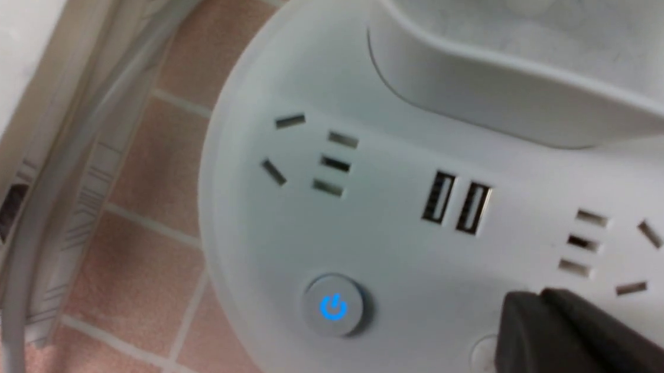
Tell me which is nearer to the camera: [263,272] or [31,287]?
[263,272]

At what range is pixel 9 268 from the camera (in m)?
0.157

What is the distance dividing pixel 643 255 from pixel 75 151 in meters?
0.158

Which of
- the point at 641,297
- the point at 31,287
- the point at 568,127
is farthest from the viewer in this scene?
the point at 31,287

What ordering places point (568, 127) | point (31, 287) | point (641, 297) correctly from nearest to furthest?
point (568, 127) → point (641, 297) → point (31, 287)

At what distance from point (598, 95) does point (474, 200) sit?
0.186 ft

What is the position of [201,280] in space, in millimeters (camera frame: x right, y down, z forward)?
(-42, 30, 171)

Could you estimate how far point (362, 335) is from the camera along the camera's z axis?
5.58 inches

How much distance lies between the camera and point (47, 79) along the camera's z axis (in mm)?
141

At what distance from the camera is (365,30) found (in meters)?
0.142

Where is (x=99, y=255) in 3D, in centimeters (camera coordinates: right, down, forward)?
(-7.5, 2.2, 17.3)

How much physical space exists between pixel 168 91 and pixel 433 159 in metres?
0.087

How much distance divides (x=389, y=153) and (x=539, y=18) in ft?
0.173

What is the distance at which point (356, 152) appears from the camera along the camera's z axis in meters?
0.141

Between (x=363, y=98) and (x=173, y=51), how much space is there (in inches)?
2.65

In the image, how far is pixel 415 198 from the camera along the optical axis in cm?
14.0

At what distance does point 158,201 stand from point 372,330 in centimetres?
8.0

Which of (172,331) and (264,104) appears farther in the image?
(172,331)

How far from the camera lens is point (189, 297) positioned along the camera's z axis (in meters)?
0.172

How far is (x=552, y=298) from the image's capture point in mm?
113

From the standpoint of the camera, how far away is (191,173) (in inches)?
6.70

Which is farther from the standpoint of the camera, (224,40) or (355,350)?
(224,40)

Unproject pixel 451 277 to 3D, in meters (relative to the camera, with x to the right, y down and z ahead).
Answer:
(0.031, 0.024, 0.140)
